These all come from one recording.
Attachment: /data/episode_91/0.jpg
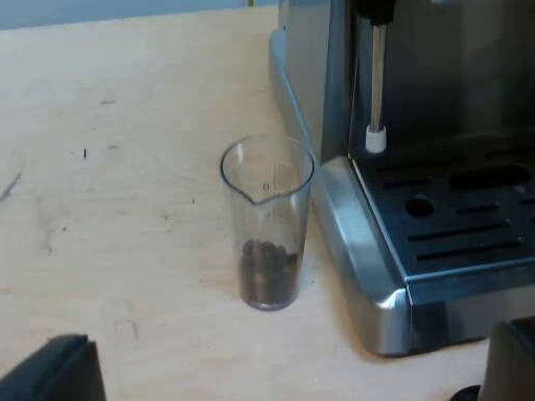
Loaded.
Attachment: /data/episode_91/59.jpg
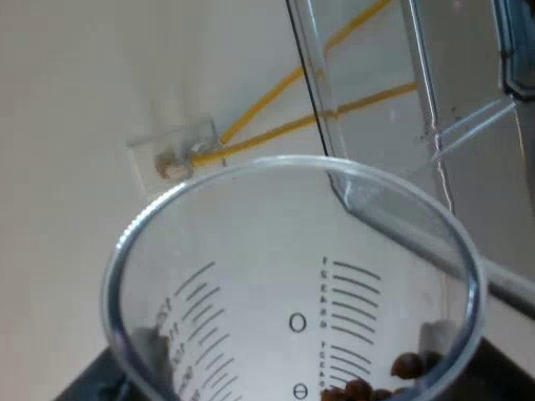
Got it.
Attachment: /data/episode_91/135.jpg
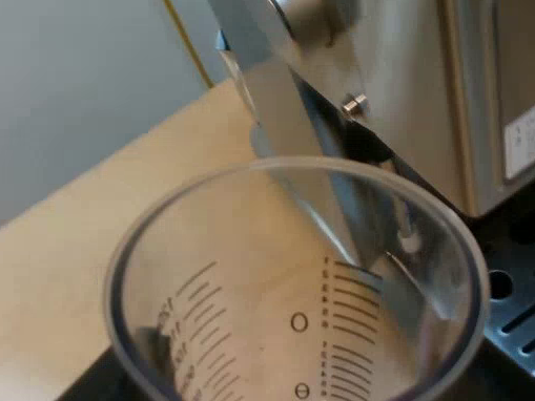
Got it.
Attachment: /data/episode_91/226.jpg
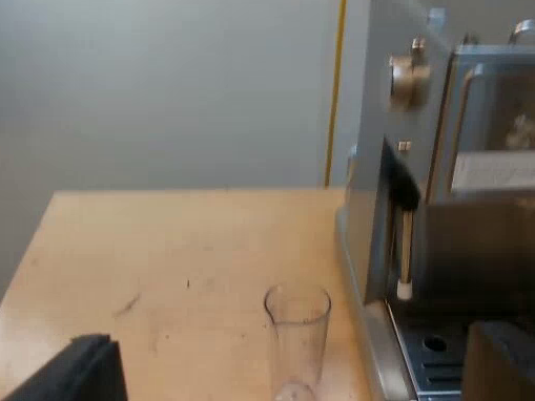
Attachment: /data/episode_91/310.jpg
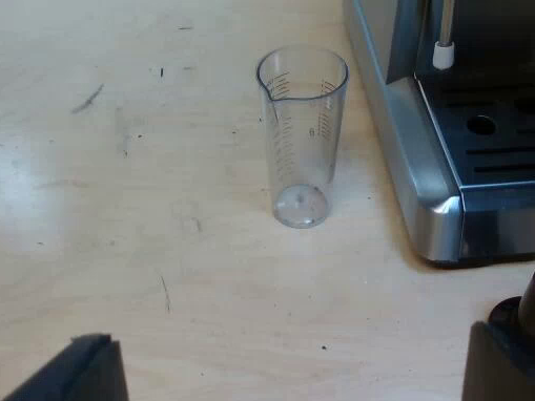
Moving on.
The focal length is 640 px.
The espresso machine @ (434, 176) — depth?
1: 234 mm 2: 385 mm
2: 385 mm
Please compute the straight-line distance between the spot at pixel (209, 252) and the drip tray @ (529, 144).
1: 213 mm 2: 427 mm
1: 213 mm
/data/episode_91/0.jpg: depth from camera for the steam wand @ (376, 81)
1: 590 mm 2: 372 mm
2: 372 mm
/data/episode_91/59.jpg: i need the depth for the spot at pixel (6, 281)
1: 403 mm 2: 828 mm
2: 828 mm
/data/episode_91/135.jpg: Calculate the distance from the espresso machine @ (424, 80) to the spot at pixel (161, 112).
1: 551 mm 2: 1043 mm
2: 1043 mm
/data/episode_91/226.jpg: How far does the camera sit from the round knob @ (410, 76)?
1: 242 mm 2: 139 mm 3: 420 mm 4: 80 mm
3: 420 mm
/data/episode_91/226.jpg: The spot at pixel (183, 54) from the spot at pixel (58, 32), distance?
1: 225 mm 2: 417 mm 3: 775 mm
1: 225 mm
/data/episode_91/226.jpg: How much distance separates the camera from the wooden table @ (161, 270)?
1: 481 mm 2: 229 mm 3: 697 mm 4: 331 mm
3: 697 mm
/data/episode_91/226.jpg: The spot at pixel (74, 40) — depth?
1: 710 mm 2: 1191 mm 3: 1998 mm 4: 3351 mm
2: 1191 mm
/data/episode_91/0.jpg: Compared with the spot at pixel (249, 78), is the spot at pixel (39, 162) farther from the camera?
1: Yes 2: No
2: No
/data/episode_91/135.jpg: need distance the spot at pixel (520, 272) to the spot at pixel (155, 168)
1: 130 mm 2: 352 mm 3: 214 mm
2: 352 mm
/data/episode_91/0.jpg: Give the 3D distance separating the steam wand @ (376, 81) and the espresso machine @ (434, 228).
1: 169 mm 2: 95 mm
2: 95 mm
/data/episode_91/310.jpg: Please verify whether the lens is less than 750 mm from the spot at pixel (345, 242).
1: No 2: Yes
2: Yes
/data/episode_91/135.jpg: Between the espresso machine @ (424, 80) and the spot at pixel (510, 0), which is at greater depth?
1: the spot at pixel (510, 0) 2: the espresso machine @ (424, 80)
2: the espresso machine @ (424, 80)
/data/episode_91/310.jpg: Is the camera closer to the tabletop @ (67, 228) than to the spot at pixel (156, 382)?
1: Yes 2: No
2: No
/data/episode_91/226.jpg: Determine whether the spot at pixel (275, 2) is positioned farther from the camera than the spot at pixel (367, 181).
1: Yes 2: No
1: Yes
